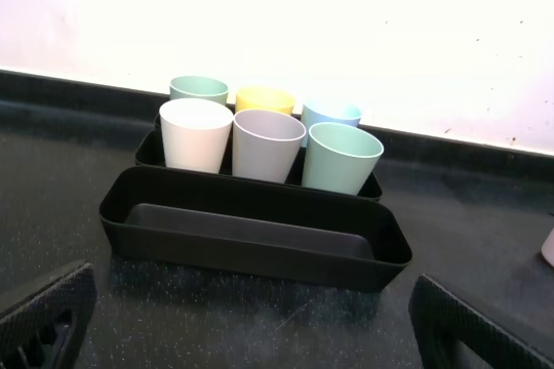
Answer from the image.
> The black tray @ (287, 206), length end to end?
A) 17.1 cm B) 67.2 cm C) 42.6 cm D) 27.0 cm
D) 27.0 cm
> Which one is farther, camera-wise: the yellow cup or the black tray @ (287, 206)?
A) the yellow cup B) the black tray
A) the yellow cup
